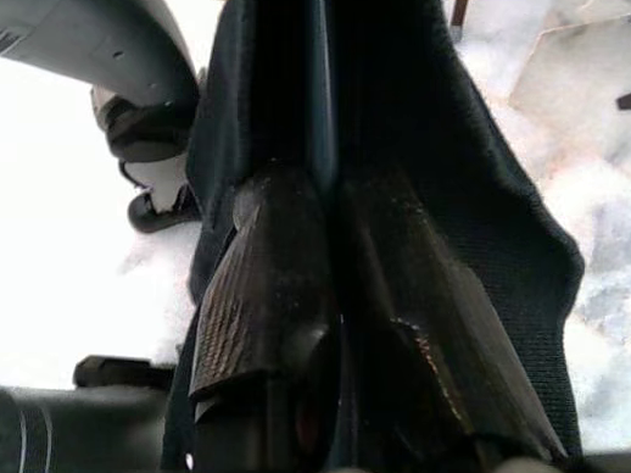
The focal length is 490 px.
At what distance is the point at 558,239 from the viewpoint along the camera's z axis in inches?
3.94

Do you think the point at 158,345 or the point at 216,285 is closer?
the point at 216,285

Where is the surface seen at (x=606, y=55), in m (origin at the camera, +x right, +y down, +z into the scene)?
(0.503, -0.314, 0.851)

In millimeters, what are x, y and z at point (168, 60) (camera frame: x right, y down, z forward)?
(-104, -125, 335)

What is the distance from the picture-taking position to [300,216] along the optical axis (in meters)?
0.069

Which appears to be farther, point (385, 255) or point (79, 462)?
point (79, 462)

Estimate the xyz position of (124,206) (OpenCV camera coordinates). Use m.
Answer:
(-0.297, -0.046, 0.743)

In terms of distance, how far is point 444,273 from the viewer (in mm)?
61

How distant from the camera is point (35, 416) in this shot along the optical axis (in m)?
0.217

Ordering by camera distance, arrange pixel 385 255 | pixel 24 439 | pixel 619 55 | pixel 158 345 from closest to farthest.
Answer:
pixel 385 255 < pixel 24 439 < pixel 158 345 < pixel 619 55

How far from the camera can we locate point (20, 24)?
24.1 cm

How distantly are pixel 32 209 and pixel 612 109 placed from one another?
3.137 feet

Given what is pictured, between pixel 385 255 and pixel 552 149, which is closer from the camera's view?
pixel 385 255

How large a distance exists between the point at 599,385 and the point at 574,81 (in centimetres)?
49.1

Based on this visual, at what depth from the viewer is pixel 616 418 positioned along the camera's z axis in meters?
0.696

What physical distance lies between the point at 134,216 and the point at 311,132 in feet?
2.223

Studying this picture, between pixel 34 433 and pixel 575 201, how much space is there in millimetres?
788

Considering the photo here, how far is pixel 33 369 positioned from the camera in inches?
26.98

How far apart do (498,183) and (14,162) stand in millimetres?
857

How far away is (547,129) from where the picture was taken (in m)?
0.809

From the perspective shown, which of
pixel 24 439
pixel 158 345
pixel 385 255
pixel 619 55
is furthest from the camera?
pixel 619 55

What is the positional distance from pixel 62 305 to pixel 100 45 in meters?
0.532

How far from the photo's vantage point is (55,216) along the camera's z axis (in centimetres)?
73.7
